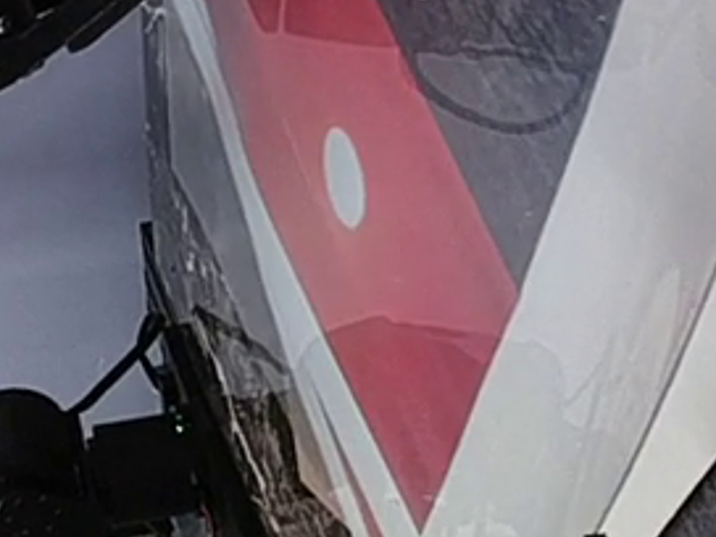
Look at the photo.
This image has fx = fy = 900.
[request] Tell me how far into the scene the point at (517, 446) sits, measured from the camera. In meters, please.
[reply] 0.166 m
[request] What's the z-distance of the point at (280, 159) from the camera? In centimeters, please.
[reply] 28.1 cm
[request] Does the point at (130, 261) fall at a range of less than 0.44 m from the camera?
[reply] nope
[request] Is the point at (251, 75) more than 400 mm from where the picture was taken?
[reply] nope
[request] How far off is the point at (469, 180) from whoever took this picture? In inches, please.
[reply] 6.5 in
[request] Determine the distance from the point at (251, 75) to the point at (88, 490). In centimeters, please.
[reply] 28.3 cm
